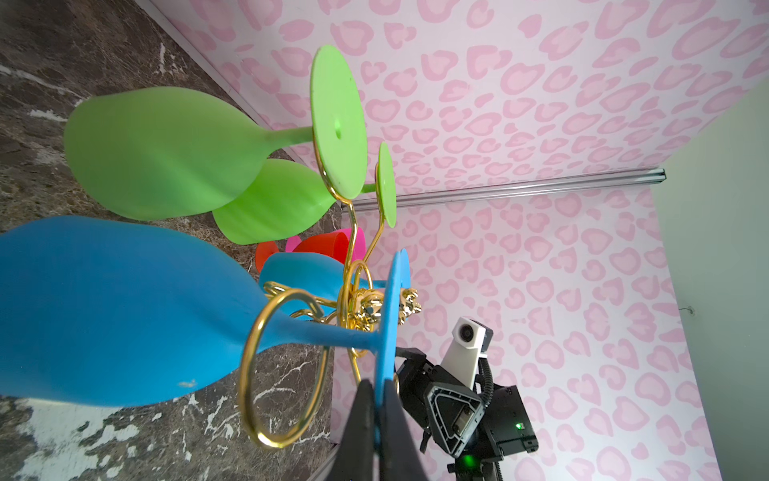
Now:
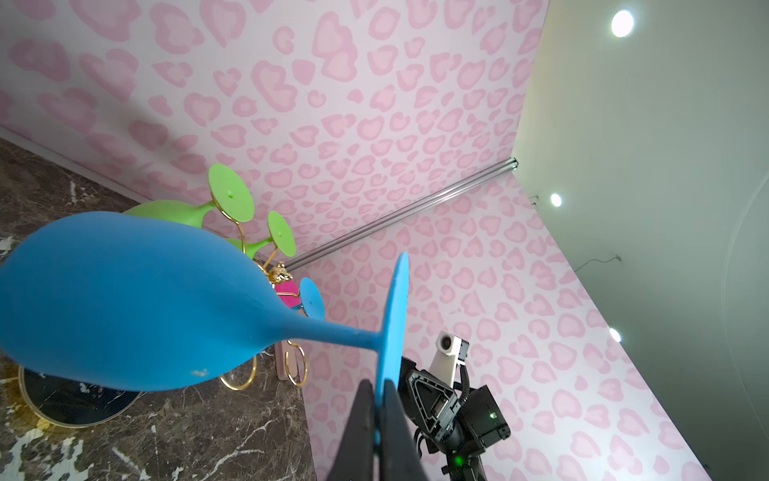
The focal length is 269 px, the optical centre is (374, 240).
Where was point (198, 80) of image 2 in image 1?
out of view
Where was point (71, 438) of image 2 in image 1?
hidden
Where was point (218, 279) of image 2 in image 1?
moved
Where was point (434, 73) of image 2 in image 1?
[655, 22]
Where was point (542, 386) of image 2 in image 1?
[593, 435]
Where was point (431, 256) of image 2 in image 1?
[510, 251]
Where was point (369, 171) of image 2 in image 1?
[485, 133]
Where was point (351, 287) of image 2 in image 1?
[409, 252]
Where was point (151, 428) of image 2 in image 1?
hidden
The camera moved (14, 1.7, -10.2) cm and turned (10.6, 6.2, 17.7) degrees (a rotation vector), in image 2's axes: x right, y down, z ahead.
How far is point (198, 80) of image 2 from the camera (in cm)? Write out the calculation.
Same point in image 1: out of view, so can't triangulate
Estimated depth ≈ 45.7 cm
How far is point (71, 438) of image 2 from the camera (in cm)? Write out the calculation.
Same point in image 1: hidden, so can't triangulate
Estimated depth ≈ 34.7 cm
